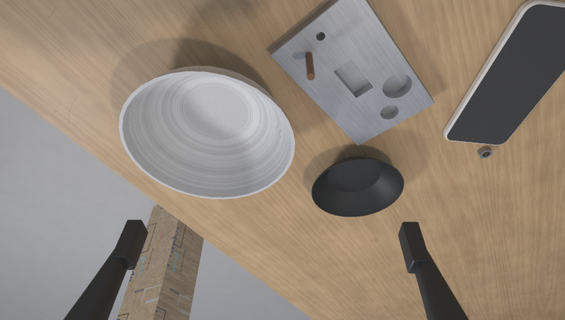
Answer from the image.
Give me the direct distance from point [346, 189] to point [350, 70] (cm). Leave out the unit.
18

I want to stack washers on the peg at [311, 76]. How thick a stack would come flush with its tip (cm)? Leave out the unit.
3

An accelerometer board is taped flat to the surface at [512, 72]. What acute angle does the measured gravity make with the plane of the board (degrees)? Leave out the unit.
90

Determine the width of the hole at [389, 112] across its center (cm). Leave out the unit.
2

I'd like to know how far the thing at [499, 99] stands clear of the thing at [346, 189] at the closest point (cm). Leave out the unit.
6

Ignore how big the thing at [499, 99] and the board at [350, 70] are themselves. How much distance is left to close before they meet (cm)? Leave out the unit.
3

